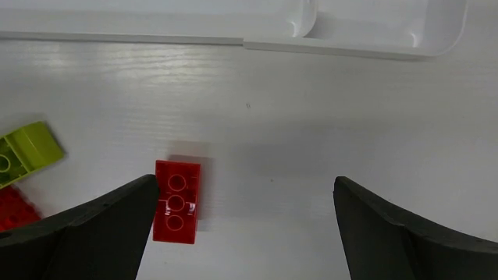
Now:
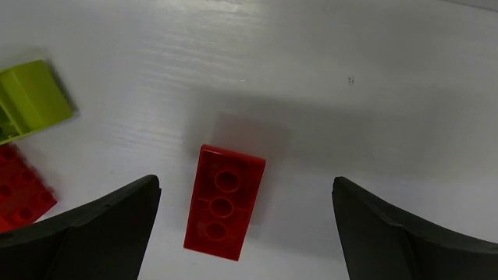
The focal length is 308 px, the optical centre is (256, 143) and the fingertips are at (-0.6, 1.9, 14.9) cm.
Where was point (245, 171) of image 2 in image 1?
[187, 173]
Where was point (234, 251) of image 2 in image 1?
[190, 236]
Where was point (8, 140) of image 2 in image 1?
[19, 178]
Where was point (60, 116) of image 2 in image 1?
[55, 156]
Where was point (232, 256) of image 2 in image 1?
[190, 241]
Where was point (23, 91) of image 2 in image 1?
[30, 141]
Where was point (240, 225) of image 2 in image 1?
[191, 214]
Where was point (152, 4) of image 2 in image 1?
[115, 76]
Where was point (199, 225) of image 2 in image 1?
[162, 220]
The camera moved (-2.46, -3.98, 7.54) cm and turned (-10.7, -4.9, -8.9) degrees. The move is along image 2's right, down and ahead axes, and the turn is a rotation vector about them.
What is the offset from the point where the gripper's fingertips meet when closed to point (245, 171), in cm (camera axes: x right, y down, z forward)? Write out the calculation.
Match in image 1: (187, 173)
Lens distortion: small
Corrected for the turn = (187, 173) rotated by (10.7, 4.9, 8.9) degrees = (215, 107)
Parallax in y = 107 - 171 = -64 px
Pixels from centre = 107 - 143 = -36 px
Depth = (focal length * move down - pixels from centre * move ahead) / parallax = (308 * (-3.98) - (-36) * 7.54) / (-64) = (-1225.84 - (-271.44)) / (-64) = -954.4 / (-64) = 14.9 cm
Right of the camera = (x - centre x) * depth / focal length = (245 - 256) * 14.9 / 308 = -0.5 cm
Down from the camera = (y - centre y) * depth / focal length = (171 - 143) * 14.9 / 308 = 1.4 cm
Offset = (right, down, depth) - fingertips = (-0.5, 1.4, 14.9) - (-0.6, 1.9, 14.9) = (0.1, -0.5, 0.0) cm
Would closing now pinch that exact spot? yes
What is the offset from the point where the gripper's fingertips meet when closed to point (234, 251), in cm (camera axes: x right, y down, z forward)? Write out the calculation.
Match in image 1: (190, 236)
Lens distortion: small
Corrected for the turn = (190, 236) rotated by (10.7, 4.9, 8.9) degrees = (210, 167)
Parallax in y = 167 - 251 = -84 px
Pixels from centre = 167 - 143 = 24 px
Depth = (focal length * move down - pixels from centre * move ahead) / parallax = (308 * (-3.98) - 24 * 7.54) / (-84) = (-1225.84 - 180.96) / (-84) = -1406.8 / (-84) = 16.7 cm
Right of the camera = (x - centre x) * depth / focal length = (234 - 256) * 16.7 / 308 = -1.2 cm
Down from the camera = (y - centre y) * depth / focal length = (251 - 143) * 16.7 / 308 = 5.9 cm
Offset = (right, down, depth) - fingertips = (-1.2, 5.9, 16.7) - (-0.6, 1.9, 14.9) = (-0.6, 4.0, 1.8) cm
Would closing now pinch that exact spot? no
